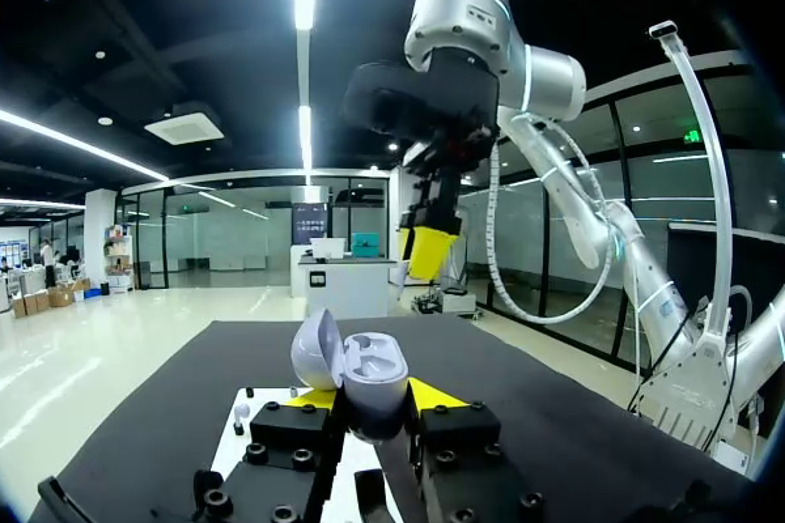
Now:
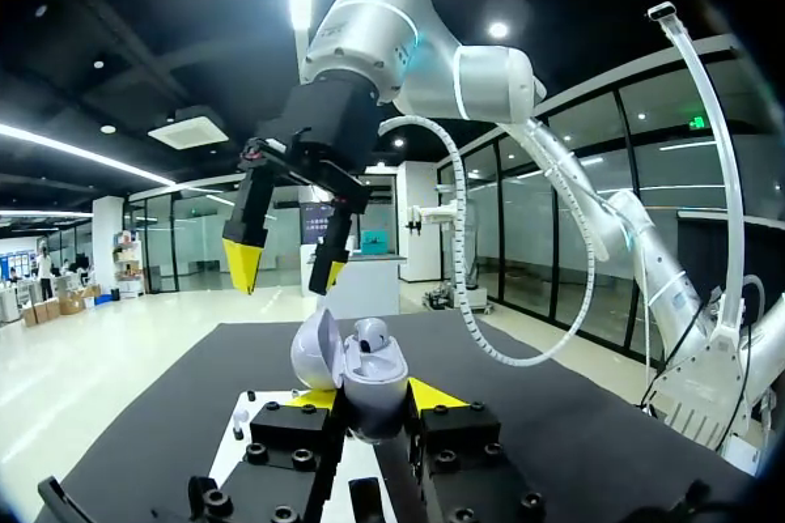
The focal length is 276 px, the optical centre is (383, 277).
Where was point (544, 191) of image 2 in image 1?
[536, 200]
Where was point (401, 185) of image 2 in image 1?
[393, 188]
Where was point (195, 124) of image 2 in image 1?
[192, 120]
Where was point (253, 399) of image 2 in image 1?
[251, 395]
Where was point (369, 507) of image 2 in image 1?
[373, 500]
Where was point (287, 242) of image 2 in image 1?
[277, 242]
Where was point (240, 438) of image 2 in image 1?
[240, 434]
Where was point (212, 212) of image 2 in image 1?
[204, 209]
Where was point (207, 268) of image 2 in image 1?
[197, 266]
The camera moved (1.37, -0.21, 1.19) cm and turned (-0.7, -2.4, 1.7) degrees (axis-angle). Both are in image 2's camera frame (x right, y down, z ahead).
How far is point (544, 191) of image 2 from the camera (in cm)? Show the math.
In image 1: (536, 200)
Lens distortion: too large to triangulate
Estimated depth ≈ 261.7 cm
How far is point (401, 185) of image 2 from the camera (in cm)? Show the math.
In image 1: (393, 188)
Lens distortion: small
Corrected for the turn = (393, 188) rotated by (0.7, 2.4, -1.7) degrees = (402, 184)
Shift in x = 402 − 401 = 1 px, too small to triangulate
Estimated depth ≈ 477.8 cm
